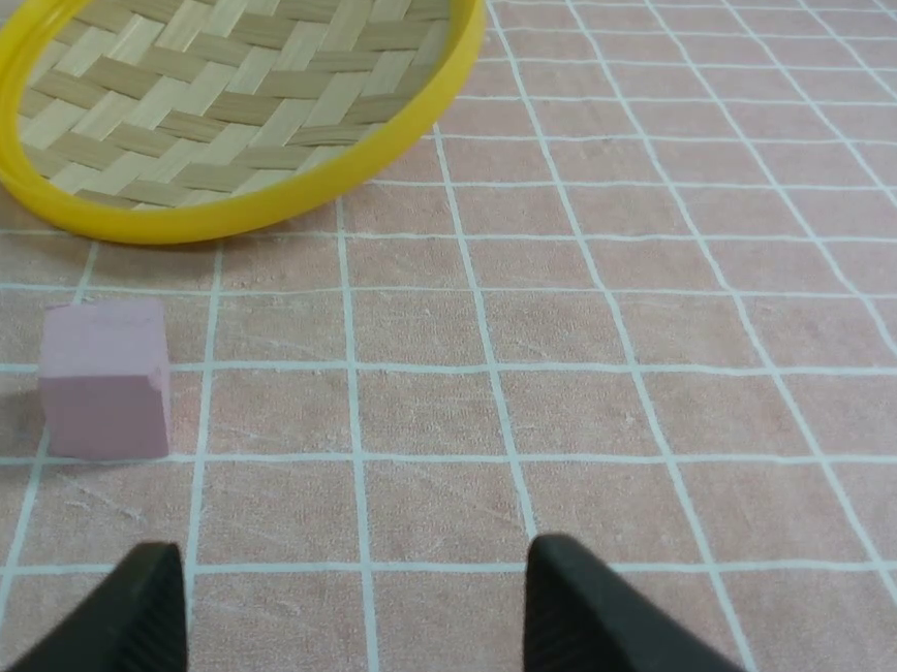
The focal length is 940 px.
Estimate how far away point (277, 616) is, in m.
0.245
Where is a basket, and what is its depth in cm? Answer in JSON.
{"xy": [192, 102], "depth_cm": 41.5}
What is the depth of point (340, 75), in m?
0.394
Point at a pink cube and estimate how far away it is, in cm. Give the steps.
Position in the image: (104, 388)
Endpoints: (101, 301), (107, 459)
Size in pixels = √((107 − 101)² + (459 − 301)²) = 158 px
Real size ≈ 4.7 cm
Depth = focal length × real size / size in pixels = 940 × 4.7 / 158 = 28.0 cm
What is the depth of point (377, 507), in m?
0.273
